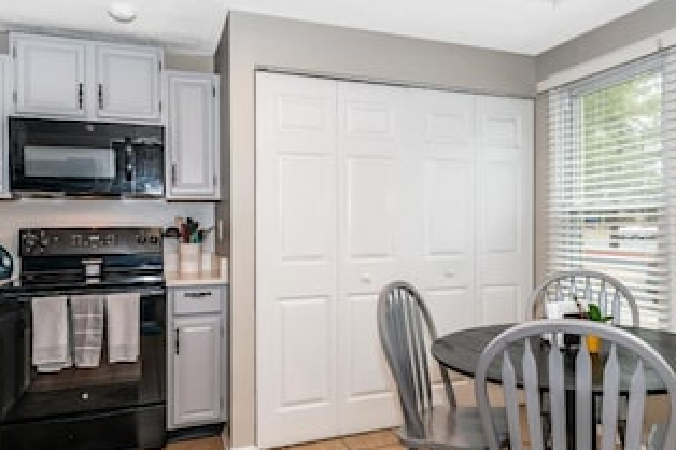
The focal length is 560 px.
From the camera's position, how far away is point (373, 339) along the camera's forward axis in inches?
132

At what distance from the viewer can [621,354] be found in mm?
1934

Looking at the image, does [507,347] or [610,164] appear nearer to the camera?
[507,347]

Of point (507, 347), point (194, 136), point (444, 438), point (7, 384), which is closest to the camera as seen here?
point (507, 347)

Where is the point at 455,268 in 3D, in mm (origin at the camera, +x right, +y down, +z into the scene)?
(772, 277, 3525)

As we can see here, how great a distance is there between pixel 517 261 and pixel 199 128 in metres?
2.26

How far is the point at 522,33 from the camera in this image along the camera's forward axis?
331 centimetres

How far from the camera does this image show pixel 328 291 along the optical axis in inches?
129

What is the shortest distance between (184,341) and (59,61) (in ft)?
5.80

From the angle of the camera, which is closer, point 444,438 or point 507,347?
point 507,347

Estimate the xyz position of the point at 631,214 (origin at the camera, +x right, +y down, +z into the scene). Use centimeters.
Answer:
(164, -6, 294)

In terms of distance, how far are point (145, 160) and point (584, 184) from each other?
2.67m

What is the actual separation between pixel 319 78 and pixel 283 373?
170cm

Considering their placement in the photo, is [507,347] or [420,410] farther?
[420,410]

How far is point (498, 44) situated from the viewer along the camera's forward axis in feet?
11.6

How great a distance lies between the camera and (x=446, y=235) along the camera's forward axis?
3.51 metres

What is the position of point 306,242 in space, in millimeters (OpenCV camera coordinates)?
(-155, 100, 3249)

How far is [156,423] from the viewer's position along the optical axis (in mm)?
3266

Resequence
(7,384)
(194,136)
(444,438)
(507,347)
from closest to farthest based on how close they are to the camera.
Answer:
(507,347), (444,438), (7,384), (194,136)

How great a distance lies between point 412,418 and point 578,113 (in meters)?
2.31

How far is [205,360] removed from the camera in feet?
11.0

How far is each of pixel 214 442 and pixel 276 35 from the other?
236 centimetres

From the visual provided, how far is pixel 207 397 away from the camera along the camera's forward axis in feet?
11.1
